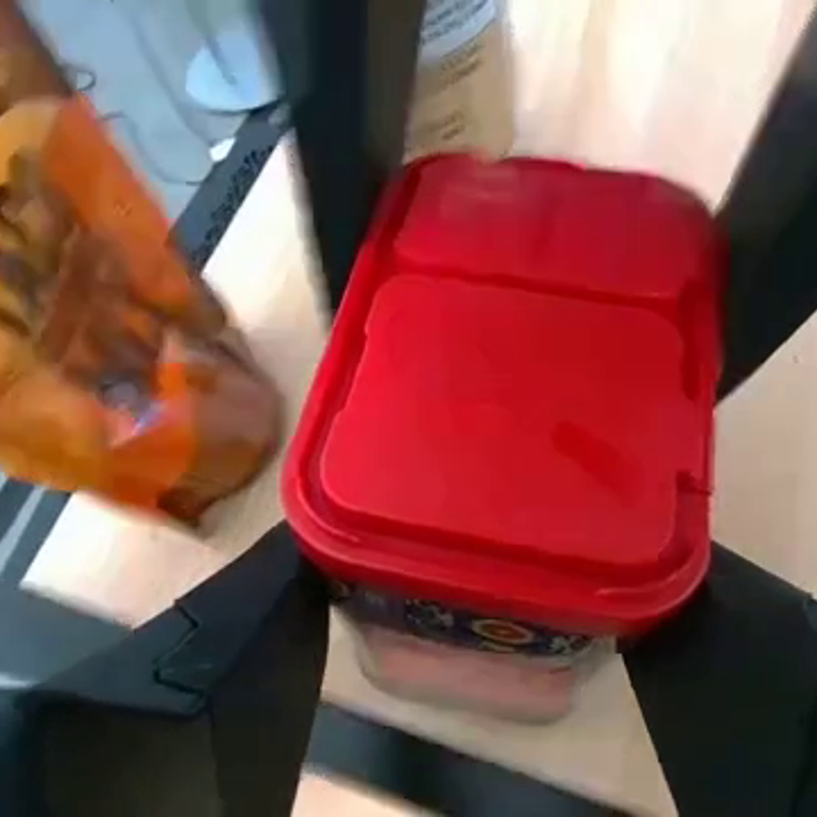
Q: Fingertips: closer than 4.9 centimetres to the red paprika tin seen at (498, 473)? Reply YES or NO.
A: YES
